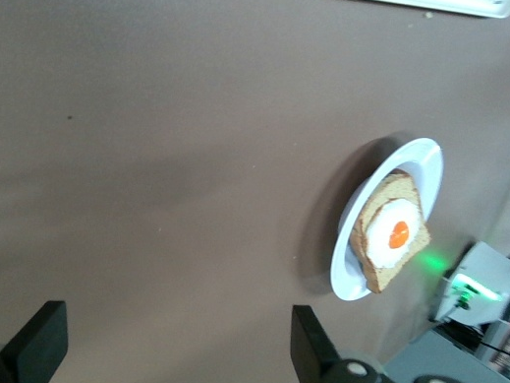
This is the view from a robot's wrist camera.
Question: From this vantage point, how far off is the plate located at (422,153)?
Answer: 441 mm.

Question: You're trying to reach the plate located at (422,153). Move left or right?
Answer: Right.

